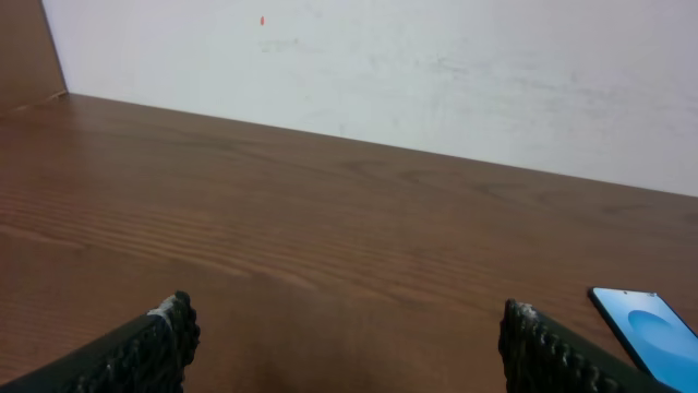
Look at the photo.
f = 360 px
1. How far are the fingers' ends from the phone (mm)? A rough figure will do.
I'd put it at 363 mm.
